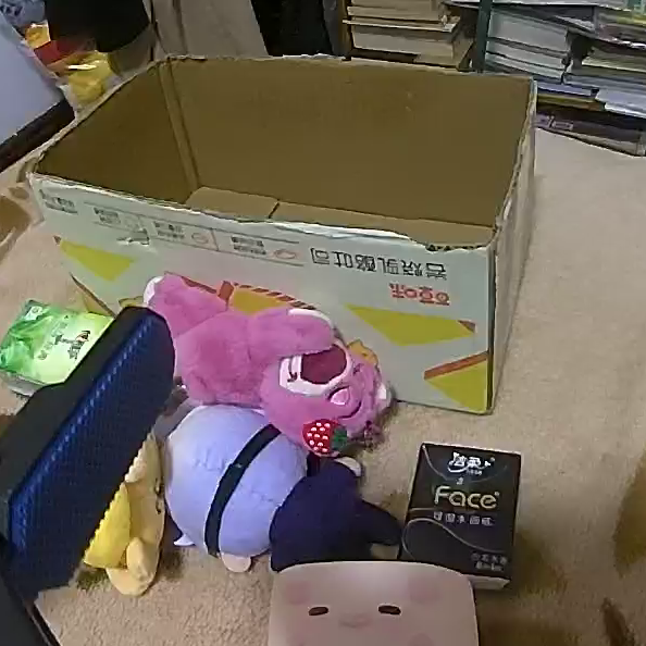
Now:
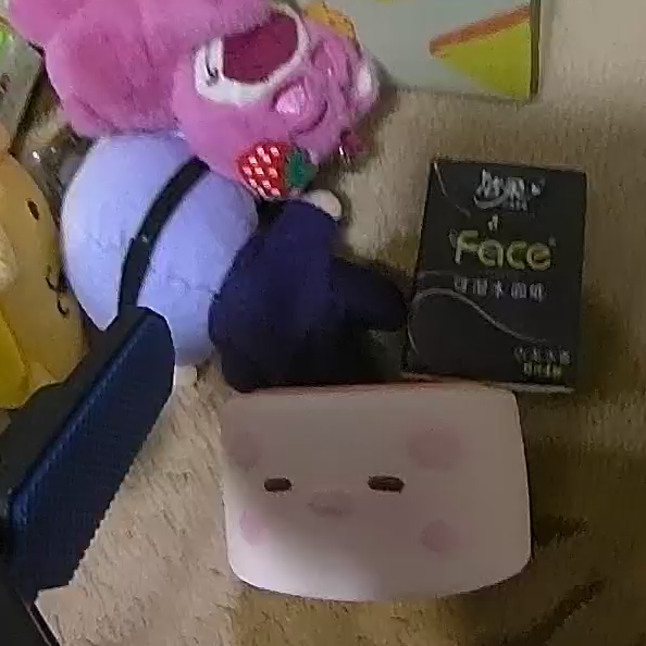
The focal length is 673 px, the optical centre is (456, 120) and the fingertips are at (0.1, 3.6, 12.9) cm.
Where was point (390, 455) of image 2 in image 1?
[393, 593]
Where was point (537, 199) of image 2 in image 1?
[488, 469]
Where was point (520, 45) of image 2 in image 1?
[481, 377]
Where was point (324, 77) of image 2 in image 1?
[360, 386]
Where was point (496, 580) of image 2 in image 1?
out of view
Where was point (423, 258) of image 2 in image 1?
[414, 501]
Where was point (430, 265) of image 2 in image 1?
[418, 505]
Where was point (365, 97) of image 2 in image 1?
[382, 402]
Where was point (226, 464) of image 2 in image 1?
[274, 613]
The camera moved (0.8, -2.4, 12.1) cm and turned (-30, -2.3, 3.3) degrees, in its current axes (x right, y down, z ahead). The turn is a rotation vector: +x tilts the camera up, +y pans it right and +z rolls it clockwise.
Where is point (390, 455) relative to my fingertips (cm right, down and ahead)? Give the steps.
Match in image 1: (393, 593)
Lens distortion: too large to triangulate
Depth by eye ≈ 13.5 cm
Right of the camera ≈ -1.5 cm
Down from the camera ≈ 7.4 cm
Offset = (right, down, depth) − fingertips = (-1.5, 7.4, 13.5) − (0.1, 3.6, 12.9) = (-1.6, 3.8, 0.6) cm
If I closed now, would that point be between the fingertips? no
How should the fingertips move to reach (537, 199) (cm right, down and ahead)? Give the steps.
Match in image 1: (488, 469)
Lens distortion: too large to triangulate
Depth by eye ≈ 19.0 cm
Right of the camera = (x − centre x) × depth / focal length = (537 − 456) × 19.0 / 673 = 2.3 cm
Down from the camera = (y − centre y) × depth / focal length = (199 − 120) × 19.0 / 673 = 2.2 cm
Offset = (right, down, depth) − fingertips = (2.3, 2.2, 19.0) − (0.1, 3.6, 12.9) = (2.2, -1.4, 6.1) cm
If I closed now, would that point be between the fingertips? no
